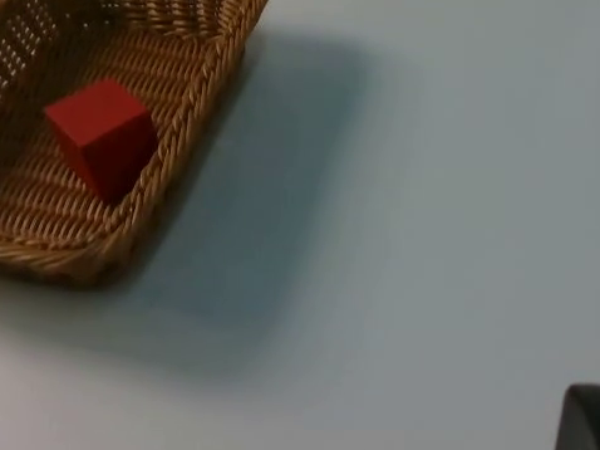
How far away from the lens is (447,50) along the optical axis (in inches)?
24.08

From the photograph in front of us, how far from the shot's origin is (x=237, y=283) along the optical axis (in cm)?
47.7

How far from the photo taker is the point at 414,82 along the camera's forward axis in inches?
23.21

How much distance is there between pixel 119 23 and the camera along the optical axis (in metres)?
0.644

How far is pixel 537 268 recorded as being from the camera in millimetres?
472

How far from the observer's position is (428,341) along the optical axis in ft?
1.456

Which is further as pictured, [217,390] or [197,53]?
[197,53]

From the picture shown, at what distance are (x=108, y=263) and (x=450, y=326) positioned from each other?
207mm

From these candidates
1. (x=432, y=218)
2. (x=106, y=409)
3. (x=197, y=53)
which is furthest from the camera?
(x=197, y=53)

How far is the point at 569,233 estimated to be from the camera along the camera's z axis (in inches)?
19.24

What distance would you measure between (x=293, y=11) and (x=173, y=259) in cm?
27.0

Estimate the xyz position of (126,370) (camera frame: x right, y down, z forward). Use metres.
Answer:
(-0.100, 0.083, 0.443)

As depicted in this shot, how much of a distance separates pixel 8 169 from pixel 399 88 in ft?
0.951

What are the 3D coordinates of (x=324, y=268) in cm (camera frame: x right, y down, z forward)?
(1.5, 2.7, 48.1)

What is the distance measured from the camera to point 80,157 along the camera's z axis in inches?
19.36

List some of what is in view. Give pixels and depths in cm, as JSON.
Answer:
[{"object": "cube", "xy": [102, 136], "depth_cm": 49.0}, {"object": "basket", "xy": [201, 96], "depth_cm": 51.8}]

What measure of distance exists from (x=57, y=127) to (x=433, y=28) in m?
0.311

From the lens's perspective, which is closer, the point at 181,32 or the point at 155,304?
the point at 155,304
